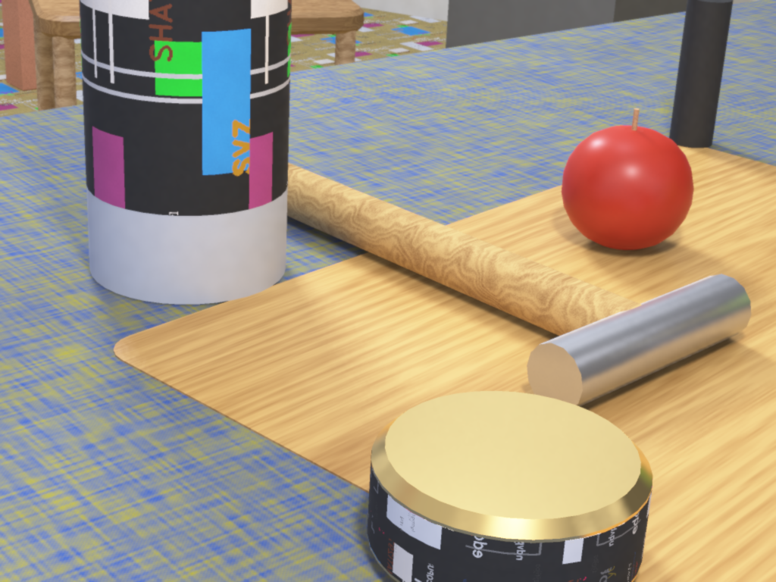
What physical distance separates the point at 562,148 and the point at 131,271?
330 millimetres

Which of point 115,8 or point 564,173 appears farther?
point 564,173

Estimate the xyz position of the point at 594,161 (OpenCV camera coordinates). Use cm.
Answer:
(9.7, -6.0, 65.0)

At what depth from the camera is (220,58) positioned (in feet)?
1.817

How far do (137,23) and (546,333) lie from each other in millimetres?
209

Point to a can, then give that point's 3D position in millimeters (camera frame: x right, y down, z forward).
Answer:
[507,492], at (34, 58, 396)

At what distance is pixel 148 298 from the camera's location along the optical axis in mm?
592

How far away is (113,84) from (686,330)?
0.249m

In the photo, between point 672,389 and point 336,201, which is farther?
point 336,201

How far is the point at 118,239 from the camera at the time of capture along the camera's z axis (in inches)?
23.15

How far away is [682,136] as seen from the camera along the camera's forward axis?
0.840 metres

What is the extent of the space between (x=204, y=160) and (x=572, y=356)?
0.568 feet

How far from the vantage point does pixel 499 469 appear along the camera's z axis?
40.8cm

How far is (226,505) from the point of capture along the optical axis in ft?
1.474

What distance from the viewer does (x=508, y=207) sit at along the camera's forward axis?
0.726 metres

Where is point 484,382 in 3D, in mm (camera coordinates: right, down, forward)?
(37, 35, 538)

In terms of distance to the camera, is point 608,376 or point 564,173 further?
point 564,173

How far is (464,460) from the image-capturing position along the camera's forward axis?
1.352ft
